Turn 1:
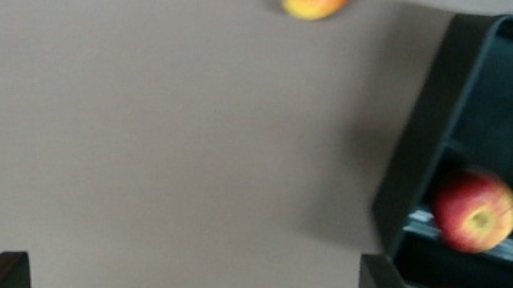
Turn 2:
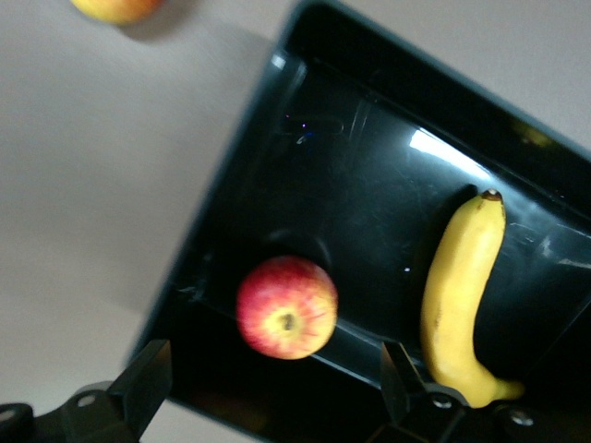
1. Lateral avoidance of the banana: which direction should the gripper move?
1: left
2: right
1
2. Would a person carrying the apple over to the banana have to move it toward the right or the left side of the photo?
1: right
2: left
1
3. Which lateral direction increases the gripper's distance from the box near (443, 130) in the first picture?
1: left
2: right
1
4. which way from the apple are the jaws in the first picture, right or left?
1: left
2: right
1
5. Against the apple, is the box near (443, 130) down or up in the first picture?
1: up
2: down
1
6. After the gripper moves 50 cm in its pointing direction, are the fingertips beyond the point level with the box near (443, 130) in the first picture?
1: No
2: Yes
2
